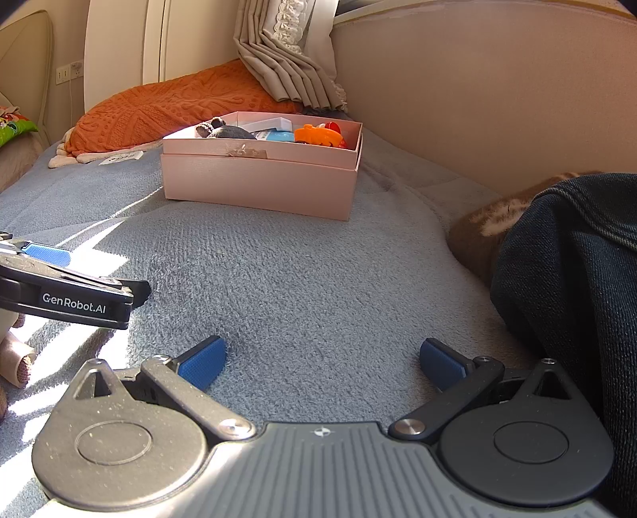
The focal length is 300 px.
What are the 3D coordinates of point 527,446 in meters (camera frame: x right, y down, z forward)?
(0.041, 0.035, 0.042)

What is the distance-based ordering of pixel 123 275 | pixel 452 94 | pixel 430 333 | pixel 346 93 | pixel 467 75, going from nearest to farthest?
pixel 430 333 < pixel 123 275 < pixel 467 75 < pixel 452 94 < pixel 346 93

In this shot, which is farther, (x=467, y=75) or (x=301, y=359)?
(x=467, y=75)

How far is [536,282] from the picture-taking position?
13.2 cm

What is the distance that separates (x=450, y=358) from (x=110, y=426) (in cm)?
11.2

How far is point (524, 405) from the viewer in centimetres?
5.5

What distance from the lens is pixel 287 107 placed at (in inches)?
23.77

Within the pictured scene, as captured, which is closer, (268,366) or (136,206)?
(268,366)

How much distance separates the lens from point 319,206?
0.272 m

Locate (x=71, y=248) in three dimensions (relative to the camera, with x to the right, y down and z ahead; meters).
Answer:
(-0.239, -0.022, 0.207)

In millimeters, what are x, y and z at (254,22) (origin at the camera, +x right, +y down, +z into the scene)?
(-174, -630, 543)

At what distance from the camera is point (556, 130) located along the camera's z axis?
23.3cm

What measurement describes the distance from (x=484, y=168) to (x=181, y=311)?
0.402m

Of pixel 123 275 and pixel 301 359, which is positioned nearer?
pixel 301 359

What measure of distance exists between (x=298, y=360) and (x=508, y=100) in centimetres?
39.1

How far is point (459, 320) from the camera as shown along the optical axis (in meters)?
0.177

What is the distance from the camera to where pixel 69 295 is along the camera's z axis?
0.331 feet

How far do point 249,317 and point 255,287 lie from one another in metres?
0.027

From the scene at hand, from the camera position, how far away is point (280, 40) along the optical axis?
595 millimetres

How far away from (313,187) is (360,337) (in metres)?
0.154

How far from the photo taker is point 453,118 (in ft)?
1.263

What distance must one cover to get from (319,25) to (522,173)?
26.74 inches

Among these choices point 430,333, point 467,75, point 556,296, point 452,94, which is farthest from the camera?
point 452,94
